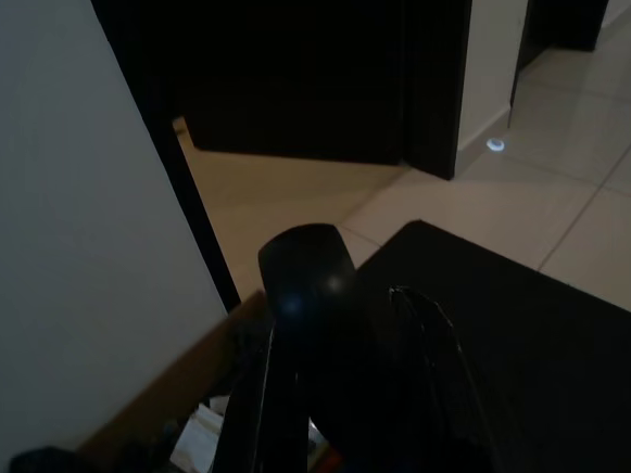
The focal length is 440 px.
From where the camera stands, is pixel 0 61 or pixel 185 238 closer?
pixel 0 61

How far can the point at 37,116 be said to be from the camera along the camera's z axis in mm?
438

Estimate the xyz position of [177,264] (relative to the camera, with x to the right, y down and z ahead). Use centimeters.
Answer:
(-20.5, 4.1, 65.2)

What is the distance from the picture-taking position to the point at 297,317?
0.08m

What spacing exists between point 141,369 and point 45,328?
0.18m

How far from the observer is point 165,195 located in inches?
23.12

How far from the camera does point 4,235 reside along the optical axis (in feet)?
1.52

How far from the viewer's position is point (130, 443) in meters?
0.62

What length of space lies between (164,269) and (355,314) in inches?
23.82

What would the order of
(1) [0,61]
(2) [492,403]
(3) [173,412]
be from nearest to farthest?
(2) [492,403]
(1) [0,61]
(3) [173,412]

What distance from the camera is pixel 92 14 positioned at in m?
0.43

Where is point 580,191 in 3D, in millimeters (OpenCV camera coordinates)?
(679, -116, 1110)

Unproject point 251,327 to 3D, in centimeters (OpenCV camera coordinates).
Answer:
(-11.2, 15.9, 77.0)

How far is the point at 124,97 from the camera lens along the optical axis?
0.49 metres

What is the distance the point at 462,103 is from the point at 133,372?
3.110 ft

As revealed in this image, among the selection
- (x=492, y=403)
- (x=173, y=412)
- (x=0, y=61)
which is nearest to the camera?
(x=492, y=403)

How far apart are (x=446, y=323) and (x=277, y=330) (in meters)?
0.03

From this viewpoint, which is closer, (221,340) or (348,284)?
(348,284)

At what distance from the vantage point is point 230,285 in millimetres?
757

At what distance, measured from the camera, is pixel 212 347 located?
765 millimetres

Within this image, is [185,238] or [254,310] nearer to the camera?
[185,238]

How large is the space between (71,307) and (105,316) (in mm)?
53

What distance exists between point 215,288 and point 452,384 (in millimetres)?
690
